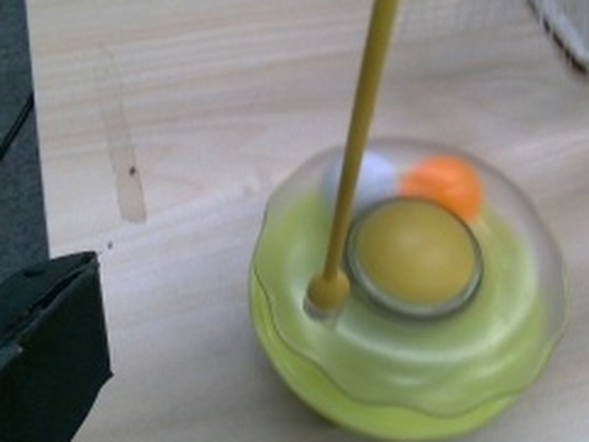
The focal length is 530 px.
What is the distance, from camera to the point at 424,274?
13.1cm

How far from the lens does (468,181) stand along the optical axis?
0.489 feet

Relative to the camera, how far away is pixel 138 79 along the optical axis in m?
0.23

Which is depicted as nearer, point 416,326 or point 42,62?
point 416,326

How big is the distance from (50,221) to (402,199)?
136 mm

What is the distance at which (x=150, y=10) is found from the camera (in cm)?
25.1

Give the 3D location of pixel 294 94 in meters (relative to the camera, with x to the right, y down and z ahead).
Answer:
(0.000, -0.055, 0.232)

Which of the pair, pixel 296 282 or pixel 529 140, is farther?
pixel 529 140

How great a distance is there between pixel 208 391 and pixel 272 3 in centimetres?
18.0

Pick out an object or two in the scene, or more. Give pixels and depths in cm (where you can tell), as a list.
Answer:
- toy (409, 306): 12.8 cm
- wire (372, 108)

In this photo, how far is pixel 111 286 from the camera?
192 mm

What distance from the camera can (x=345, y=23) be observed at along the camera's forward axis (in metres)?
0.25

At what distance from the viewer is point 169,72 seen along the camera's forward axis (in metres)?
0.24

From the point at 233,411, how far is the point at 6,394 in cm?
11.9

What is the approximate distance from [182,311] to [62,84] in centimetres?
11.6

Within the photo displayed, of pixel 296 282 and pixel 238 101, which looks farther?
pixel 238 101

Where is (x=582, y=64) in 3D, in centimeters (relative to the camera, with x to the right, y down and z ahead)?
(13.3, -7.2, 24.1)

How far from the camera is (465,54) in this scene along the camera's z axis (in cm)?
24.5
